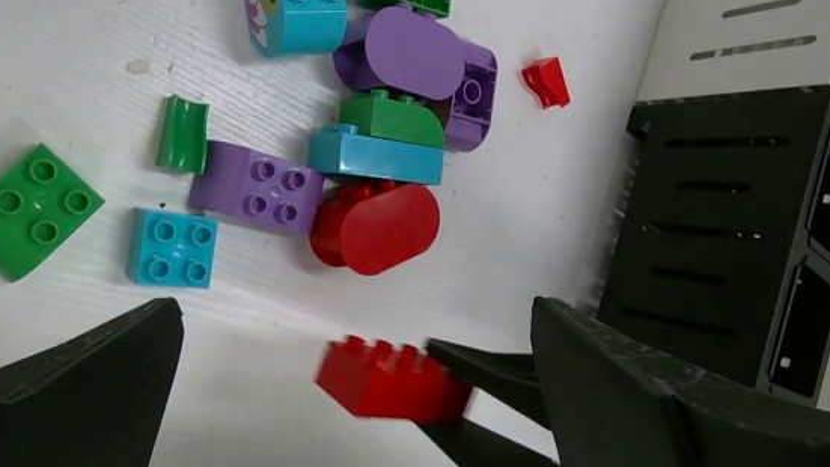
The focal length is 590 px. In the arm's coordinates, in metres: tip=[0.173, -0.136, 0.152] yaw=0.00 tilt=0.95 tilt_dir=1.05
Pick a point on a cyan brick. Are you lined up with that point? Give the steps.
Cyan brick: pixel (173, 246)
Spot straight below the gripper: (192, 260)
Offset right in the picture ~ -0.008 m
Offset up in the picture ~ 0.007 m
Picture right, in the arm's axes = (cos(yaw), sin(yaw)) = (cos(0.00), sin(0.00)) = (1.000, 0.000)
Picture up, in the arm's axes = (-sin(yaw), cos(yaw)) = (0.000, 1.000)
Move = offset right * picture right + offset up * picture up = -0.008 * (1.000, 0.000) + 0.007 * (0.000, 1.000) = (-0.008, 0.007) m
Target = tip + move = (0.173, -0.136) + (-0.008, 0.007) = (0.165, -0.129) m
Length of the move = sqrt((-0.008)**2 + 0.007**2) = 0.011 m
Lined up (within 0.02 m)? 0.011 < 0.02, so yes
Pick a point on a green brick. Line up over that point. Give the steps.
Green brick: pixel (24, 210)
Spot straight below the gripper: (192, 260)
Offset right in the picture ~ -0.062 m
Offset up in the picture ~ 0.024 m
Picture right, in the arm's axes = (cos(yaw), sin(yaw)) = (cos(0.00), sin(0.00)) = (1.000, 0.000)
Picture up, in the arm's axes = (-sin(yaw), cos(yaw)) = (0.000, 1.000)
Move = offset right * picture right + offset up * picture up = -0.062 * (1.000, 0.000) + 0.024 * (0.000, 1.000) = (-0.062, 0.024) m
Target = tip + move = (0.173, -0.136) + (-0.062, 0.024) = (0.111, -0.112) m
Length of the move = sqrt((-0.062)**2 + 0.024**2) = 0.066 m
Lined up already (within 0.02 m)? 0.066 >= 0.02, so no
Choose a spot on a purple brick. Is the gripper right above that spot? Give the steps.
Purple brick: pixel (258, 183)
Spot straight below the gripper: (192, 260)
Offset right in the picture ~ 0.031 m
Offset up in the picture ~ 0.033 m
Picture right, in the arm's axes = (cos(yaw), sin(yaw)) = (cos(0.00), sin(0.00)) = (1.000, 0.000)
Picture up, in the arm's axes = (-sin(yaw), cos(yaw)) = (0.000, 1.000)
Move = offset right * picture right + offset up * picture up = 0.031 * (1.000, 0.000) + 0.033 * (0.000, 1.000) = (0.031, 0.033) m
Target = tip + move = (0.173, -0.136) + (0.031, 0.033) = (0.204, -0.103) m
Length of the move = sqrt(0.031**2 + 0.033**2) = 0.045 m
Lined up (within 0.02 m)? 0.045 >= 0.02, so no
